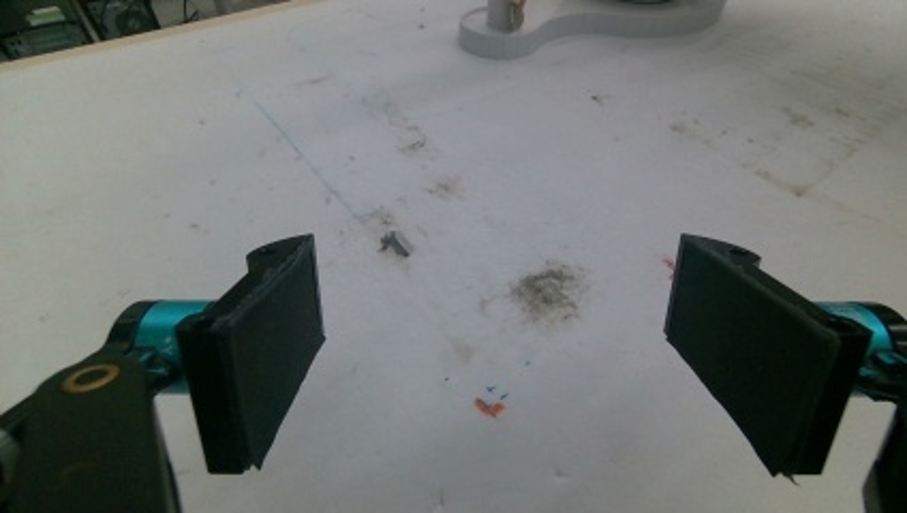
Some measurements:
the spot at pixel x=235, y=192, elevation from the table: 0.0 in.
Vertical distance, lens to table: 5.6 in.
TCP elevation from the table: 2.1 in.
